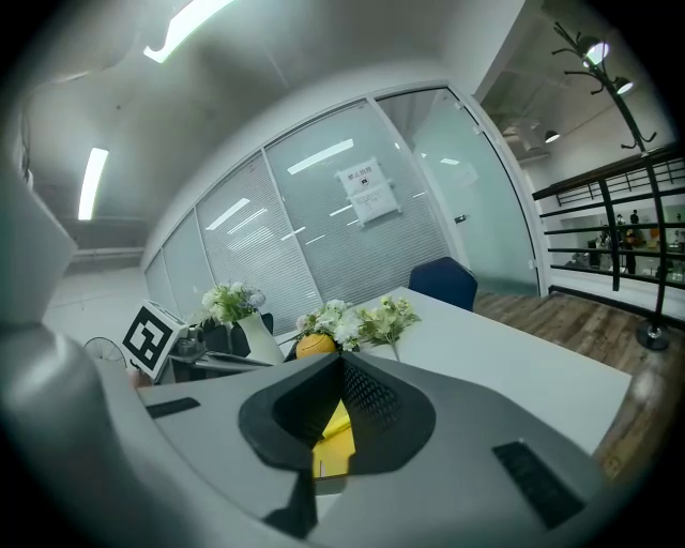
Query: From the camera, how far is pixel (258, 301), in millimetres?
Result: About 437 millimetres.
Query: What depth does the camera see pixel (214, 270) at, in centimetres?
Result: About 148.7 centimetres.
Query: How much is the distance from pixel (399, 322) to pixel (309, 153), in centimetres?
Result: About 147.6 centimetres.
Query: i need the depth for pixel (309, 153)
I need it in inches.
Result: About 47.5 inches.
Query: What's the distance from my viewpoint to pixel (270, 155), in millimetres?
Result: About 1262 millimetres.
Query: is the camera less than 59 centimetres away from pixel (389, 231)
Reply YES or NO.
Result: NO.
